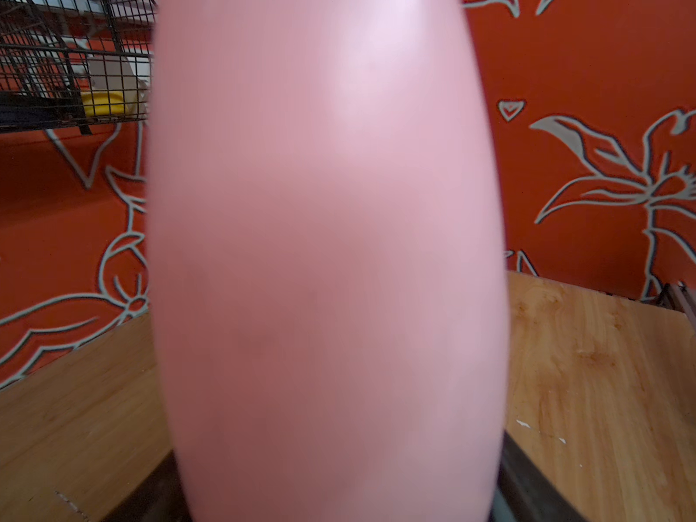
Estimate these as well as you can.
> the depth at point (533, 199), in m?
0.526 m.
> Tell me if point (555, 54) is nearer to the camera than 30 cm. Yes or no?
No.
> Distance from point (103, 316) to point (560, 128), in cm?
77.2 cm.
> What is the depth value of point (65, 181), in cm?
38.5 cm.
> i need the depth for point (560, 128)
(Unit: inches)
18.4 in.
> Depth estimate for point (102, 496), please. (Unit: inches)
10.1 in.
